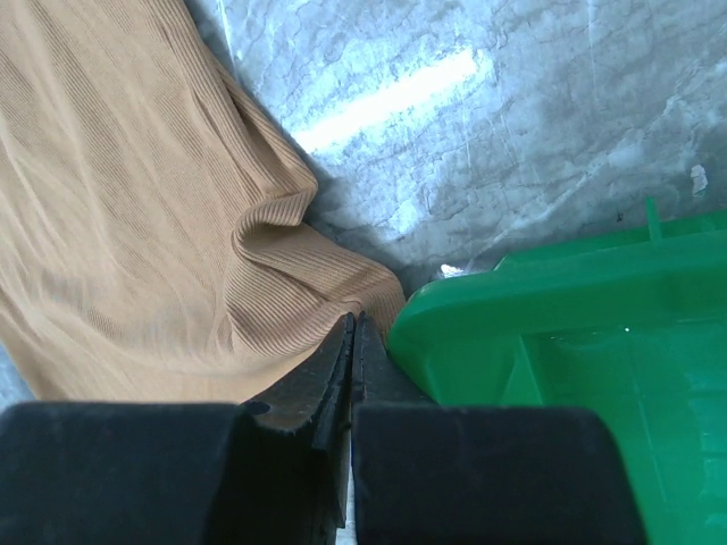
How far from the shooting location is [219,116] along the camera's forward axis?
174mm

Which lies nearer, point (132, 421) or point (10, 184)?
point (132, 421)

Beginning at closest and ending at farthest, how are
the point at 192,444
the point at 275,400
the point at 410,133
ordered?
1. the point at 192,444
2. the point at 275,400
3. the point at 410,133

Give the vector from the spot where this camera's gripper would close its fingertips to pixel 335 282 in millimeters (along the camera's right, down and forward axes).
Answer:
(-9, -14, 23)

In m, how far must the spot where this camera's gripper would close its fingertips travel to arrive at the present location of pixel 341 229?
0.05

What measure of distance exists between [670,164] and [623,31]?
0.124 feet

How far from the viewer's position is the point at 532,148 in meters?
0.14

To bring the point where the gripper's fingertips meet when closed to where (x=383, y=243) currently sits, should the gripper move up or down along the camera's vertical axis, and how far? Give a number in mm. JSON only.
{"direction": "up", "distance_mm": 29}

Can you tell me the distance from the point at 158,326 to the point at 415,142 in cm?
18.2

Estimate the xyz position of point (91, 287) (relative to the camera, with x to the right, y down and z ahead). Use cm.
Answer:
(-17.2, 1.1, 27.1)

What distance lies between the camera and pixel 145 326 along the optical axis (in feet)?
0.83

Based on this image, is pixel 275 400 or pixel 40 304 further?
pixel 40 304

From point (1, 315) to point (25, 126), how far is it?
0.18 meters

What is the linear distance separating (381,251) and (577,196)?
0.07 m

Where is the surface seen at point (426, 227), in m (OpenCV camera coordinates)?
(0.020, -0.016, 0.164)

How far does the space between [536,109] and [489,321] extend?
69 mm

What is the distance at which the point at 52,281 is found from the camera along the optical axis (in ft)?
0.95

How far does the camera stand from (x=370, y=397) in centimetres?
8.0

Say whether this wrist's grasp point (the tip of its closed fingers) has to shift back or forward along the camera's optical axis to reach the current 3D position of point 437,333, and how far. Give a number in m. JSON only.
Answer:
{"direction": "back", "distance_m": 0.037}

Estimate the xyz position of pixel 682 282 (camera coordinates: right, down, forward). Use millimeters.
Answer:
(57, 2, 81)

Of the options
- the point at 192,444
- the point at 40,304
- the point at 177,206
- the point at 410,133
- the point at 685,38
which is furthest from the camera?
the point at 40,304

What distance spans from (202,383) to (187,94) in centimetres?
15.7

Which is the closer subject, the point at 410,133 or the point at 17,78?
the point at 410,133

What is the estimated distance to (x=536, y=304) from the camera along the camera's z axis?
0.10 meters

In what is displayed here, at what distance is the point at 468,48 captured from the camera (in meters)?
0.13

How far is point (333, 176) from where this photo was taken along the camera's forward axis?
0.566 ft

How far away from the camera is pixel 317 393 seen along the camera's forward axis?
3.26 inches
